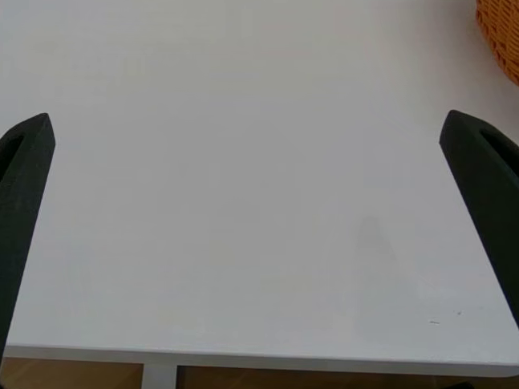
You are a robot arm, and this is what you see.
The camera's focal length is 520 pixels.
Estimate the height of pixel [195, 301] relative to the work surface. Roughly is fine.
about 0 centimetres
